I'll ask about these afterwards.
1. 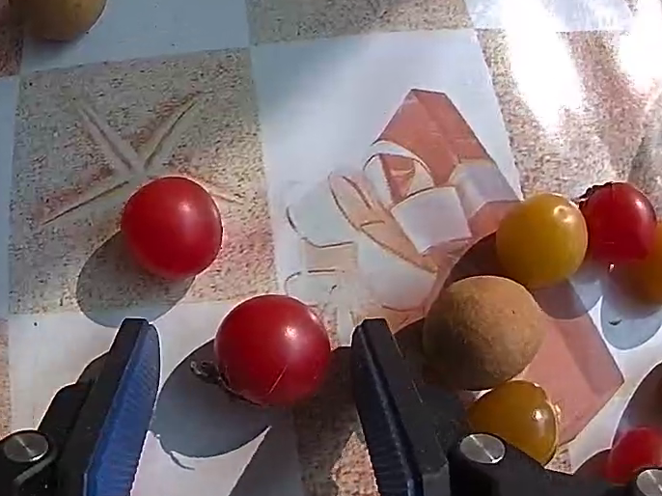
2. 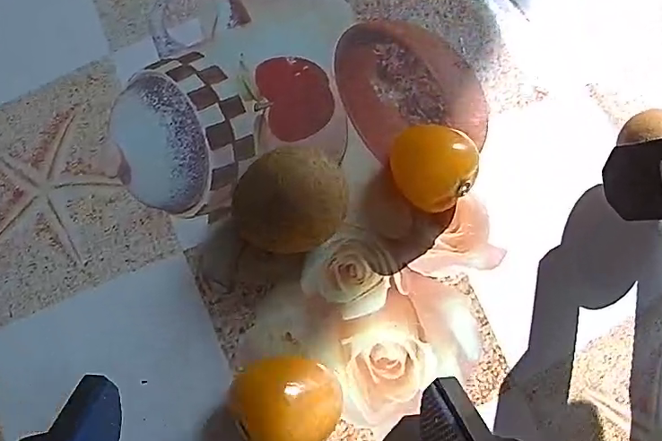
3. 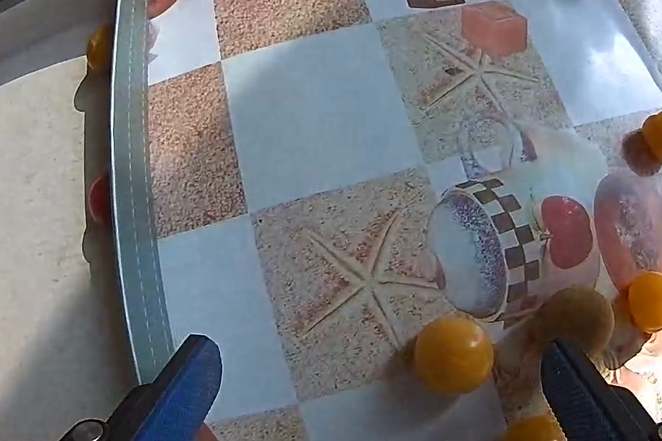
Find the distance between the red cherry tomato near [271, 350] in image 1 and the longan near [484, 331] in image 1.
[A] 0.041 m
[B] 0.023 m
A

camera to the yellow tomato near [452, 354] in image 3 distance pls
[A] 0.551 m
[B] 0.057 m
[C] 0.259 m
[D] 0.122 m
D

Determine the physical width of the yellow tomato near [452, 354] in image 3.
0.025 m.

